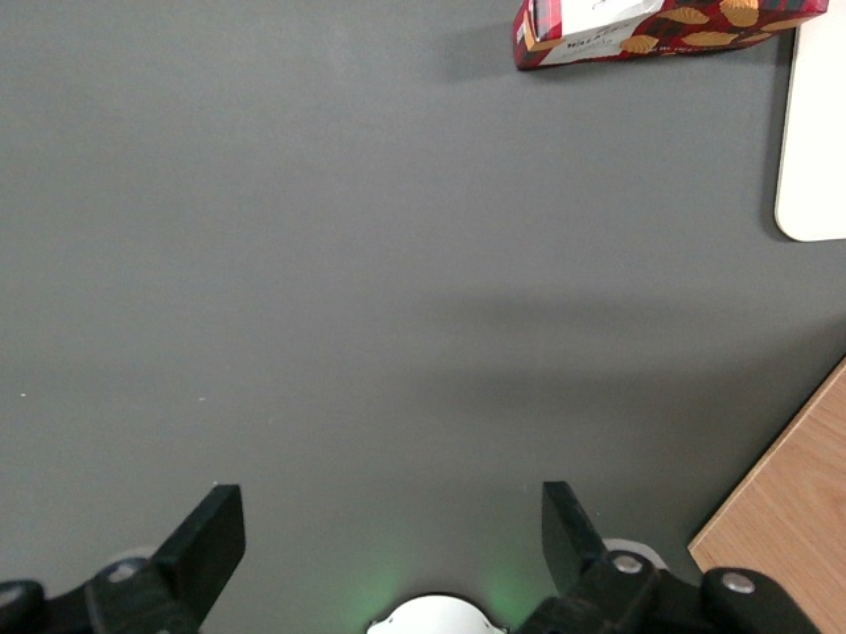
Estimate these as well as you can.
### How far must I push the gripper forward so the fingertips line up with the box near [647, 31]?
roughly 298 millimeters

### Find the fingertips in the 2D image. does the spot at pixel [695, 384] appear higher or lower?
higher

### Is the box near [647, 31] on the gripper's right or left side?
right

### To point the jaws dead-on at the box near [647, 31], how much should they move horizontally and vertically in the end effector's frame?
right by 194 millimeters; up by 247 millimeters

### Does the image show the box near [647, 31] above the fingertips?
yes

